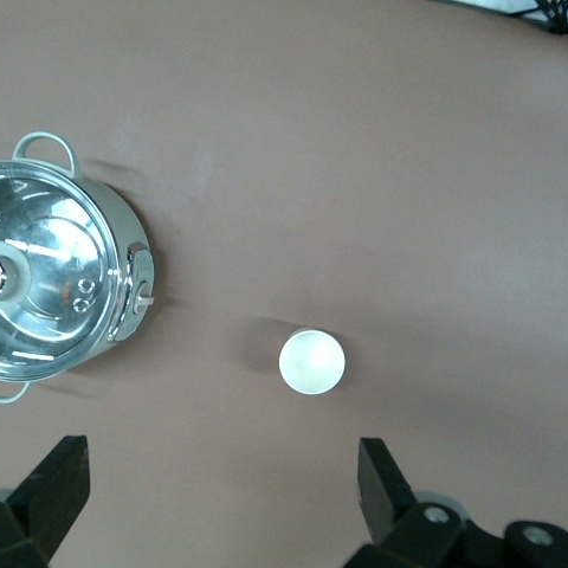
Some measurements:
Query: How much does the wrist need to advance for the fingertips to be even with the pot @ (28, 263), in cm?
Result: about 31 cm
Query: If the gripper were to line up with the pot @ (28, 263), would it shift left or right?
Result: left
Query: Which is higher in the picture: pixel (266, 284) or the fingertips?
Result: pixel (266, 284)
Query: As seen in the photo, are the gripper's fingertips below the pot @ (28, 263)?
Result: yes
